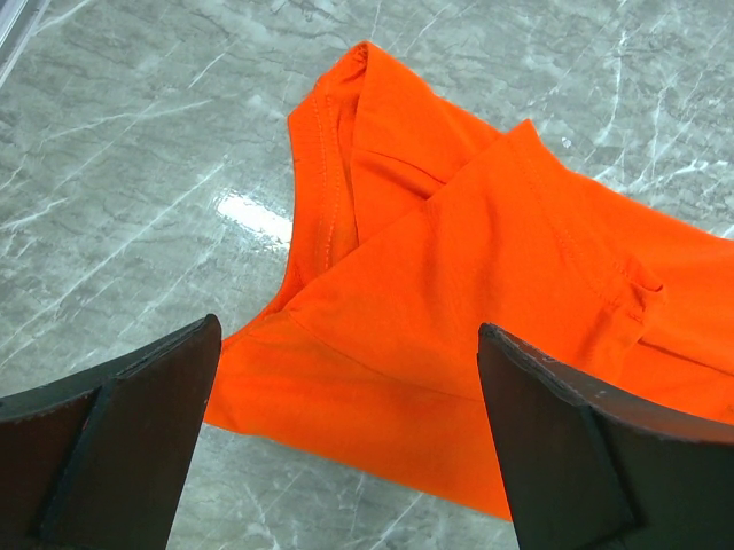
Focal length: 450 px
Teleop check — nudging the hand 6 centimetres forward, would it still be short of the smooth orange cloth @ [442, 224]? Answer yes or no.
yes
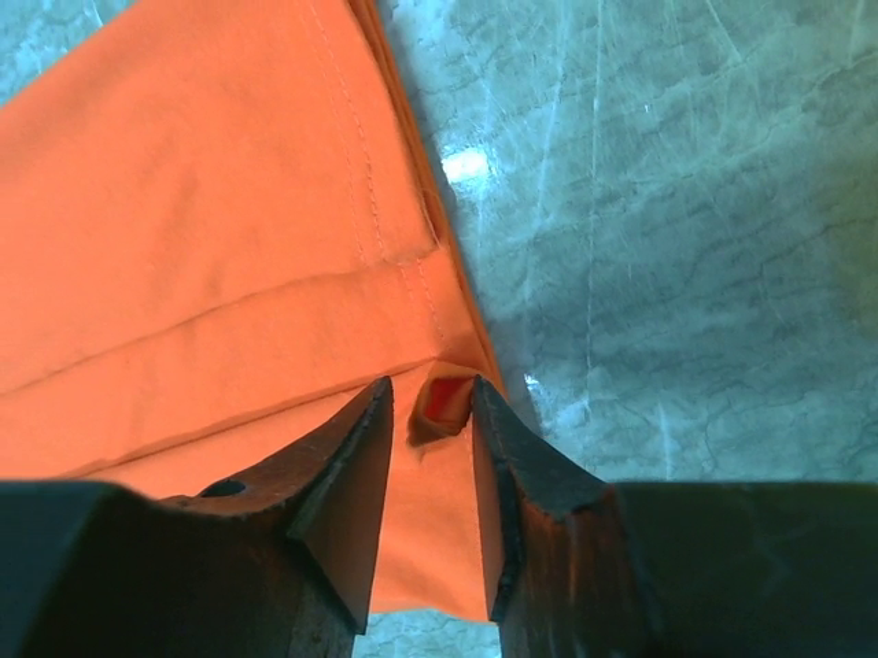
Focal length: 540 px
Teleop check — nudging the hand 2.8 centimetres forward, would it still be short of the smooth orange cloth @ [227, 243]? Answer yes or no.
yes
